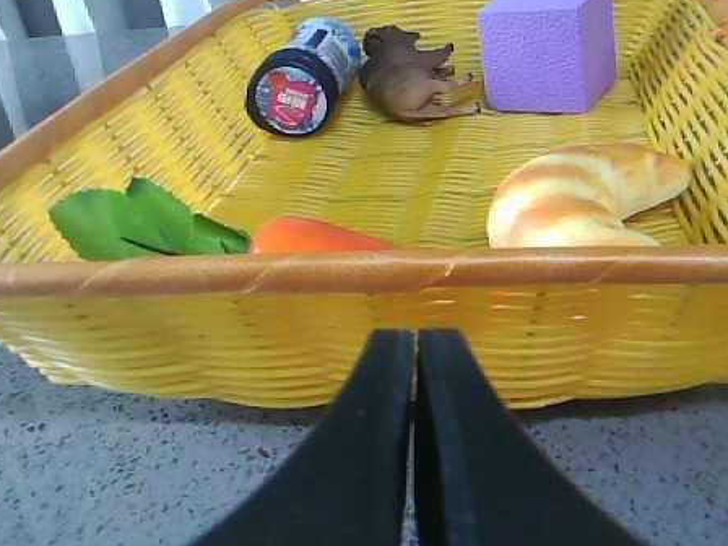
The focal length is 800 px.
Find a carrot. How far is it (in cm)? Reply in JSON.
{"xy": [291, 231], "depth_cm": 26.7}
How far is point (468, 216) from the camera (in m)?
0.355
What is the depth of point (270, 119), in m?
0.440
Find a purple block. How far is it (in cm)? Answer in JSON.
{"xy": [546, 31], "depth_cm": 42.1}
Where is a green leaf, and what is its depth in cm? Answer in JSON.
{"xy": [143, 220], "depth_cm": 27.0}
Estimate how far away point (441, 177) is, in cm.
39.1
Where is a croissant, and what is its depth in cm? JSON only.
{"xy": [569, 195], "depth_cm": 28.2}
